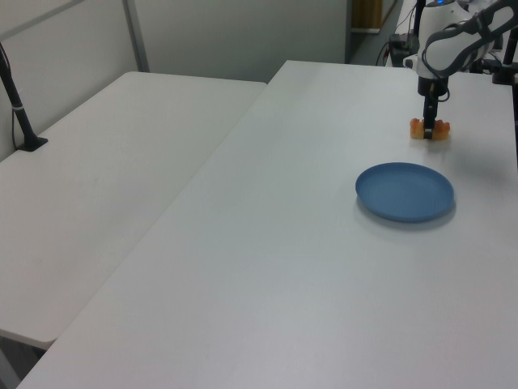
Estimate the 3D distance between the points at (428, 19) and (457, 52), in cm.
15.4
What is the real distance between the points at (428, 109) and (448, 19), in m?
0.225
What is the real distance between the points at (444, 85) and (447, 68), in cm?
17.6
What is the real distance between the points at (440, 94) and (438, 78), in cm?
4.5
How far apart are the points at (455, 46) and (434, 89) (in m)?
0.211
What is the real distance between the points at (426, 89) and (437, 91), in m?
0.026
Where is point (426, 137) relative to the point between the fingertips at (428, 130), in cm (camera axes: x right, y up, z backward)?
-2.1, -2.5, 4.3
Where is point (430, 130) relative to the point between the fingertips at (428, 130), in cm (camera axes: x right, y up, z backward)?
-1.6, -1.0, 5.9
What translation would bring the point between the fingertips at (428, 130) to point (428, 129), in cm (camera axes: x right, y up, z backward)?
-2.1, -0.6, 6.0
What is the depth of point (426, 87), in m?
1.280
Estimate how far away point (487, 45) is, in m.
1.134
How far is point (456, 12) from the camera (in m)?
1.149
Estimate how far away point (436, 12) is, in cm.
116.1
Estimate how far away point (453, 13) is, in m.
1.151
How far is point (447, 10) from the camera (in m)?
1.153
